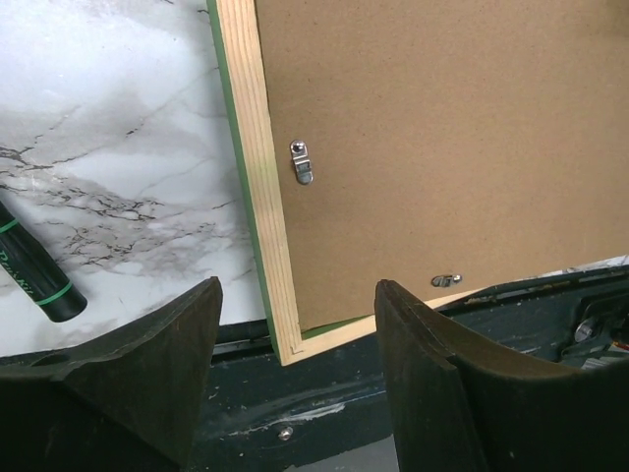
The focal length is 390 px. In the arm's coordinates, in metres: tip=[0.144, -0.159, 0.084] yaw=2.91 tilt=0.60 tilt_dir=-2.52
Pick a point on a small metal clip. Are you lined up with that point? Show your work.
Small metal clip: pixel (298, 147)
Spot straight below the gripper: (257, 233)
Offset right in the picture ≈ 0.026 m
Offset up in the picture ≈ 0.041 m
Picture right, in the arm's axes = (cos(yaw), sin(yaw)) = (cos(2.91), sin(2.91)) = (-0.973, 0.230)
Picture up, in the arm's axes = (-sin(yaw), cos(yaw)) = (-0.230, -0.973)
Move = offset right × picture right + offset up × picture up = 0.026 × (-0.973, 0.230) + 0.041 × (-0.230, -0.973) = (-0.035, -0.034) m
Goal = tip + move = (0.144, -0.159) + (-0.035, -0.034) = (0.109, -0.193) m
Distance to move = √((-0.035)² + (-0.034)²) = 0.049 m
Lined up (within 0.02 m)? 0.049 ≥ 0.02, so no
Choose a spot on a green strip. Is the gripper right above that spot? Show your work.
Green strip: pixel (62, 292)
Spot straight below the gripper: (257, 233)
Offset right in the picture ≈ -0.091 m
Offset up in the picture ≈ -0.013 m
Picture right, in the arm's axes = (cos(yaw), sin(yaw)) = (cos(2.91), sin(2.91)) = (-0.973, 0.230)
Picture up, in the arm's axes = (-sin(yaw), cos(yaw)) = (-0.230, -0.973)
Move = offset right × picture right + offset up × picture up = -0.091 × (-0.973, 0.230) + (-0.013) × (-0.230, -0.973) = (0.092, -0.008) m
Goal = tip + move = (0.144, -0.159) + (0.092, -0.008) = (0.236, -0.167) m
Distance to move = √(0.092² + (-0.008)²) = 0.092 m
Lined up (within 0.02 m)? 0.092 ≥ 0.02, so no
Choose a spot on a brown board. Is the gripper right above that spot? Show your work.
Brown board: pixel (462, 125)
Spot straight below the gripper: (257, 233)
Offset right in the picture ≈ 0.118 m
Offset up in the picture ≈ 0.047 m
Picture right, in the arm's axes = (cos(yaw), sin(yaw)) = (cos(2.91), sin(2.91)) = (-0.973, 0.230)
Picture up, in the arm's axes = (-sin(yaw), cos(yaw)) = (-0.230, -0.973)
Move = offset right × picture right + offset up × picture up = 0.118 × (-0.973, 0.230) + 0.047 × (-0.230, -0.973) = (-0.126, -0.019) m
Goal = tip + move = (0.144, -0.159) + (-0.126, -0.019) = (0.018, -0.178) m
Distance to move = √((-0.126)² + (-0.019)²) = 0.127 m
Lined up (within 0.02 m)? 0.127 ≥ 0.02, so no
